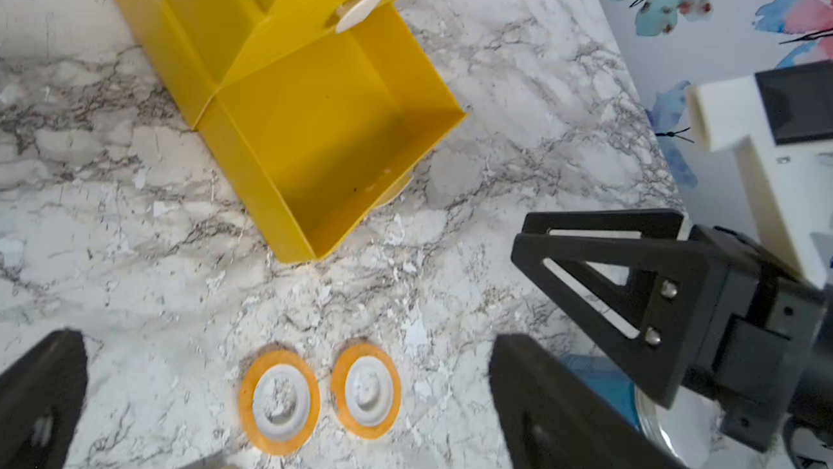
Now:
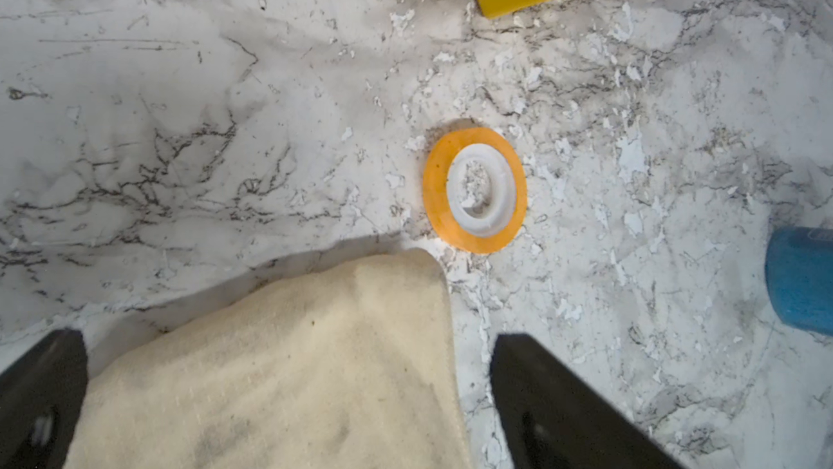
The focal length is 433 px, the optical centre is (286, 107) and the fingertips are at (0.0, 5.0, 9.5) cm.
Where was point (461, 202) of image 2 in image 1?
[271, 412]
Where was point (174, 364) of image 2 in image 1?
out of view
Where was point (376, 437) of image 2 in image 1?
out of view
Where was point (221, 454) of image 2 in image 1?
out of view
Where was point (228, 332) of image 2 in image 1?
out of view
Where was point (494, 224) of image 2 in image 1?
[296, 426]
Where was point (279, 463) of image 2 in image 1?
out of view
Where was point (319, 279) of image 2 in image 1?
out of view
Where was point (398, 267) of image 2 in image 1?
out of view
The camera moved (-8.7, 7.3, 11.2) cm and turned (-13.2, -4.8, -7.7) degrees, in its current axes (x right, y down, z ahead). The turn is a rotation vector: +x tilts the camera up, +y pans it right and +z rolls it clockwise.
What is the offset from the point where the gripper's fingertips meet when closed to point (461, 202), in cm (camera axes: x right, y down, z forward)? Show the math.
Same point in image 1: (271, 412)
Lens distortion: small
Without the rotation = (271, 412) rotated by (13.2, 4.8, 7.7) degrees = (277, 279)
Disparity in x = 277 - 461 = -184 px
Pixels from centre = 277 - 286 = -9 px
Depth = (focal length × move right - pixels from centre × move ahead) / disparity = (433 × (-8.7) - (-9) × 11.2) / (-184) = (-3767.1 - (-100.8)) / (-184) = -3666.3 / (-184) = 19.9 cm
Right of the camera ≈ 8.0 cm
Down from the camera ≈ 4.0 cm
Offset = (right, down, depth) - fingertips = (8.0, 4.0, 19.9) - (0.0, 5.0, 9.5) = (8.0, -1.0, 10.4) cm
Between the fingers? no
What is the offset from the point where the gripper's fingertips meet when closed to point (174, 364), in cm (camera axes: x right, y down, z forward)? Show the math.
Same point in image 1: out of view, so can't triangulate
Depth ≈ 14.4 cm
Right of the camera ≈ -3.7 cm
Down from the camera ≈ 8.0 cm
Offset = (right, down, depth) - fingertips = (-3.7, 8.0, 14.4) - (0.0, 5.0, 9.5) = (-3.7, 3.0, 4.9) cm
Between the fingers? no
